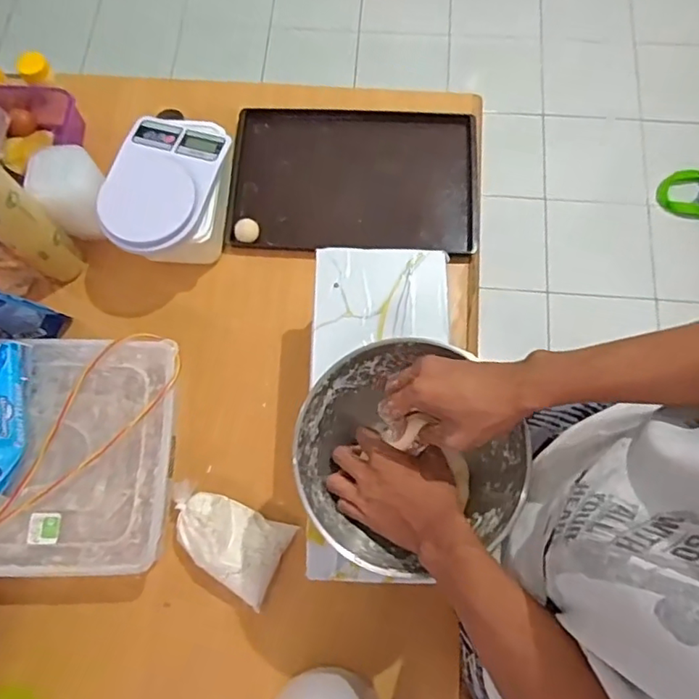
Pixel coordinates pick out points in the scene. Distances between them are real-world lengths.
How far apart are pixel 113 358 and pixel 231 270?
0.211m

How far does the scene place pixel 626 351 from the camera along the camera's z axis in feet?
1.434

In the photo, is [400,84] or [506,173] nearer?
[506,173]

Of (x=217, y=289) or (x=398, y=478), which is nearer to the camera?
(x=398, y=478)

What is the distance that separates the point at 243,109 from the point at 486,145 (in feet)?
3.349

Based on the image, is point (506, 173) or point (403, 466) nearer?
point (403, 466)

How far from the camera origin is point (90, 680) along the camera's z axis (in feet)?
2.368

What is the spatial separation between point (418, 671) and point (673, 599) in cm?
56.0

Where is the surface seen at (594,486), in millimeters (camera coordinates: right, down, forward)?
(178, 99, 415)

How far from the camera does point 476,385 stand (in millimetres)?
470

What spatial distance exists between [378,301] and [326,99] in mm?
421

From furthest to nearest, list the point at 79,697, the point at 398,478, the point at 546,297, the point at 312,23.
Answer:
the point at 312,23 > the point at 546,297 > the point at 79,697 > the point at 398,478

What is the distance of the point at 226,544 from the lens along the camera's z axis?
68.2 centimetres

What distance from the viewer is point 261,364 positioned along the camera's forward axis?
31.25 inches

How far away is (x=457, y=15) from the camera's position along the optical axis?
1.874 m

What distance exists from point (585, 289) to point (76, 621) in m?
1.442

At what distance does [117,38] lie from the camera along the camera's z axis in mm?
2010

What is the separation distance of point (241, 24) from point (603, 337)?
5.259 feet

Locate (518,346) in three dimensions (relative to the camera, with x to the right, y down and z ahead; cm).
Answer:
(47.2, -0.7, 159.6)

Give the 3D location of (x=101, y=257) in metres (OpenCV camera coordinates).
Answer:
(-0.370, -0.138, 0.850)

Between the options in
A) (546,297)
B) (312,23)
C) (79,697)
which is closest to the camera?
(79,697)

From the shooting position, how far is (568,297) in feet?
5.227

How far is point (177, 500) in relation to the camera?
709 millimetres
